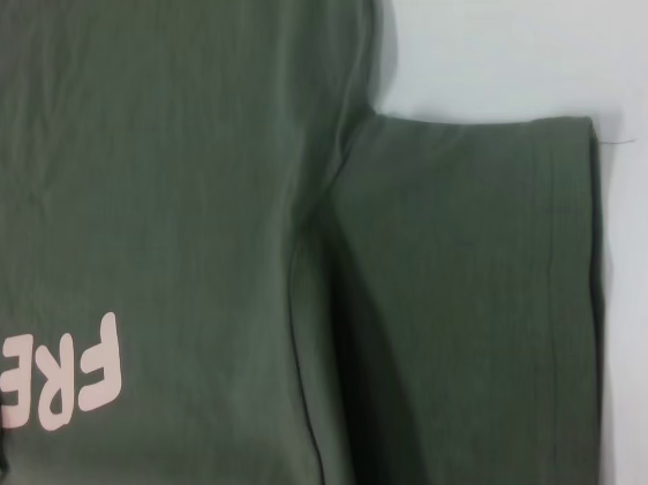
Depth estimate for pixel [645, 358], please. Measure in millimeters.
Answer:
211
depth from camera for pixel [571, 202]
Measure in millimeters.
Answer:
230
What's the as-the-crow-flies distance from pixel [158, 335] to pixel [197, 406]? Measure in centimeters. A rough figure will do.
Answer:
4
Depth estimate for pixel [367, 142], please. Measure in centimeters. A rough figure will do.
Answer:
28
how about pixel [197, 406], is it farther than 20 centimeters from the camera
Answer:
Yes.
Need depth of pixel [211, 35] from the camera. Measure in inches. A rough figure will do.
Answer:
14
